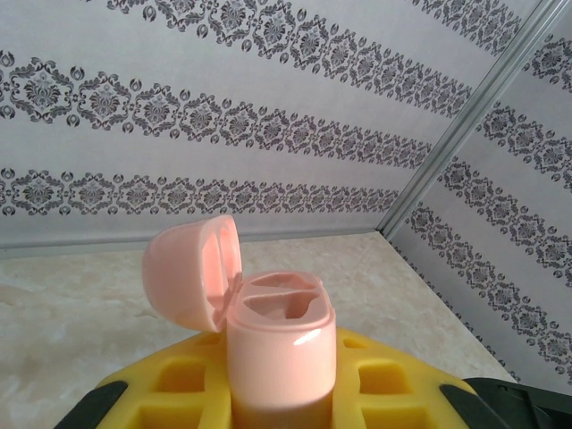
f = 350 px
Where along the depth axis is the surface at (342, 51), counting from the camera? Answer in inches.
Approximately 20.1 in.

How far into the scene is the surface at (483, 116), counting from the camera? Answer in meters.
Approximately 0.739 m.

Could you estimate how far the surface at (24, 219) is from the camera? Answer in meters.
Approximately 0.446 m.

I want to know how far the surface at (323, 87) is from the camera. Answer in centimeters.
Approximately 53.9 cm.

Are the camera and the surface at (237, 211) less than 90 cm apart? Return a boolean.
True

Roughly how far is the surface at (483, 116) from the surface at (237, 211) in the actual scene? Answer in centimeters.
Approximately 55.8 cm.

